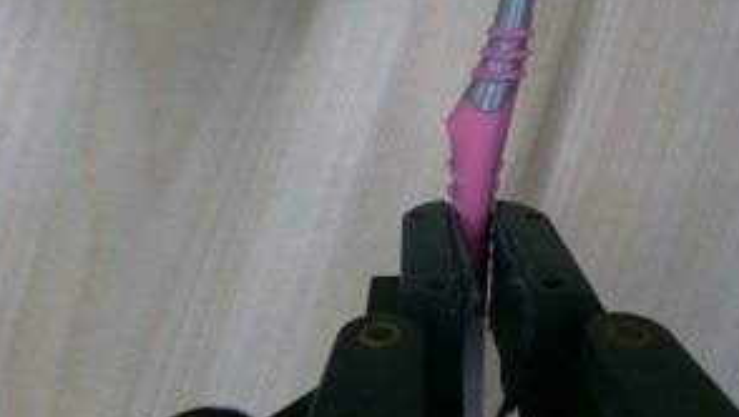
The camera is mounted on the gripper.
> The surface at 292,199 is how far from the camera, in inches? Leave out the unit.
5.9
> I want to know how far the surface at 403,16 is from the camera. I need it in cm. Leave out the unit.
14.5
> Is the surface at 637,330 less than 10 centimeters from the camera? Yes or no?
Yes
